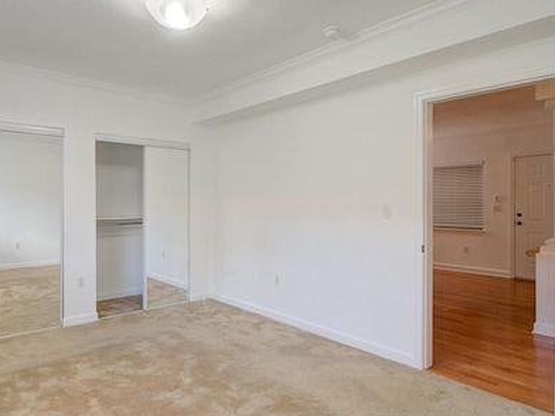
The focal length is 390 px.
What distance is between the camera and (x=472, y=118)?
6.54 m

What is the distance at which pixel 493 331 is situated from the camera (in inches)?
169

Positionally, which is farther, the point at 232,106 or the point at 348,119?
the point at 232,106

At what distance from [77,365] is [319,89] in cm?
314

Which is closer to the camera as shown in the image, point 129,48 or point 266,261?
point 129,48

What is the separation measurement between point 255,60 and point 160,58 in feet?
2.86

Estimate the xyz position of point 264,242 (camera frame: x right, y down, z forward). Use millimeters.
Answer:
(-187, 407, 4565)

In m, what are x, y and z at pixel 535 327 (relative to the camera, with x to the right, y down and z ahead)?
(2.56, 1.21, 4.28)

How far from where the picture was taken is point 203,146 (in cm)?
515

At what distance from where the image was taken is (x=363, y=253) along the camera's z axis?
3.62 meters

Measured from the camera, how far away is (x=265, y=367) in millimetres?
3089

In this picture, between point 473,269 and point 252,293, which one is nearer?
point 252,293

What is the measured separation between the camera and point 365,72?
323 centimetres

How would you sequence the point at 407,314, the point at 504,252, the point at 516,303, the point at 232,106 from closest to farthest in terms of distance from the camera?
the point at 407,314
the point at 232,106
the point at 516,303
the point at 504,252

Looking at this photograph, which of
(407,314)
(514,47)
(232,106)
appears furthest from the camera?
(232,106)

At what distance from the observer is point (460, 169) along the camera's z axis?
7829 millimetres

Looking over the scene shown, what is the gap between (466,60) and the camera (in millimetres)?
3012

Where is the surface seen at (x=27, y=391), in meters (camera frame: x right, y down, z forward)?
(-1.72, 1.26, 2.47)

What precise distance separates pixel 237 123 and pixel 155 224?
1634 mm

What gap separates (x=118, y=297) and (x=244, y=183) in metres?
2.26

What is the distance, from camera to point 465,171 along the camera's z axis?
25.6 ft

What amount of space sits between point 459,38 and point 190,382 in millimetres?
2960

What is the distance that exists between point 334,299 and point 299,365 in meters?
0.87
